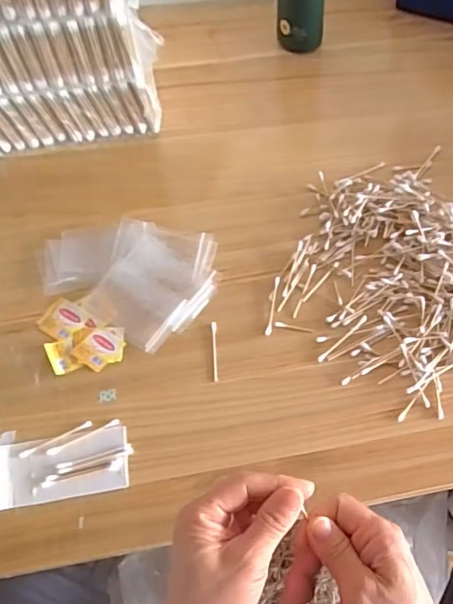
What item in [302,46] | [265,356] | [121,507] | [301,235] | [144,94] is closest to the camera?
[121,507]

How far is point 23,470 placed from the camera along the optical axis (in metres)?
0.520

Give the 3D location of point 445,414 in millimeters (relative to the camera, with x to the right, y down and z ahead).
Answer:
(222, 113, 503)

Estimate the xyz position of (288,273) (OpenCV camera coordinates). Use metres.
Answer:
(0.072, -0.028, 0.613)

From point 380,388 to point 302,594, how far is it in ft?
0.863

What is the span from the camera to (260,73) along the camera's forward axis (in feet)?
2.718

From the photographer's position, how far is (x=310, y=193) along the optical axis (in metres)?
0.685

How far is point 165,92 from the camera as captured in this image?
800 mm

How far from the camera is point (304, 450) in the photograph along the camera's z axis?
0.500 m

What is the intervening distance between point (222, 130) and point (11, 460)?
1.592 ft

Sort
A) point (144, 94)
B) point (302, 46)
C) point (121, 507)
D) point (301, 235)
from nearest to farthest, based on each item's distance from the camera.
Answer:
point (121, 507)
point (301, 235)
point (144, 94)
point (302, 46)

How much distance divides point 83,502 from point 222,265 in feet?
0.967

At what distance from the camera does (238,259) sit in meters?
0.634

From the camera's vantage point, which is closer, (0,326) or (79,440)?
(79,440)

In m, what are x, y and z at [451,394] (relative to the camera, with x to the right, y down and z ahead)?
(0.232, 0.094, 0.514)

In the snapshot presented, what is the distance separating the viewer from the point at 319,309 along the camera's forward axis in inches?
23.06

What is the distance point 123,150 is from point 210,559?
591 mm

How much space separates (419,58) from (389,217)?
0.355m

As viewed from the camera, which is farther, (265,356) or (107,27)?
(107,27)

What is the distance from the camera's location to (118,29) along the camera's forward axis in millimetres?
657

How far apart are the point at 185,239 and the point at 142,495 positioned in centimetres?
29.8

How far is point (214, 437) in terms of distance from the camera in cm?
51.8

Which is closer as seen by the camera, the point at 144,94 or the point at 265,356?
the point at 265,356
